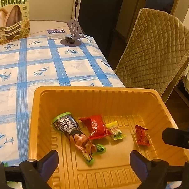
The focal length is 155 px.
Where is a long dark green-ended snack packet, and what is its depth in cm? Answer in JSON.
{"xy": [75, 135], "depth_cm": 28.0}
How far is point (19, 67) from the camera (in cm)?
43.1
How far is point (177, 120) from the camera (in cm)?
152.0
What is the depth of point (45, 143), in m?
0.254
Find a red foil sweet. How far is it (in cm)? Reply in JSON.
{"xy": [142, 135], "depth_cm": 31.8}
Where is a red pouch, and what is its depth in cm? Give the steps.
Location: (96, 126)
Opposite edges: (89, 116), (100, 138)
Size in the image = sqrt((100 - 89)**2 + (138 - 116)**2) = 25 px
True size ~ 4.9 cm
Depth = focal length * true size / size in the image = 155 * 4.9 / 25 = 30.4 cm
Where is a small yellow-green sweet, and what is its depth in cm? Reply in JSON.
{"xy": [116, 131], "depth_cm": 31.7}
